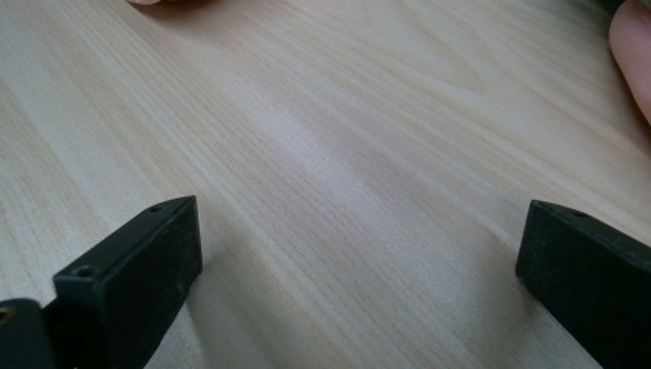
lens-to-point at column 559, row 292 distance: 0.07 m
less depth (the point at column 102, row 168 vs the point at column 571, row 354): The point at column 571, row 354
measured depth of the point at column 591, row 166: 0.11 m
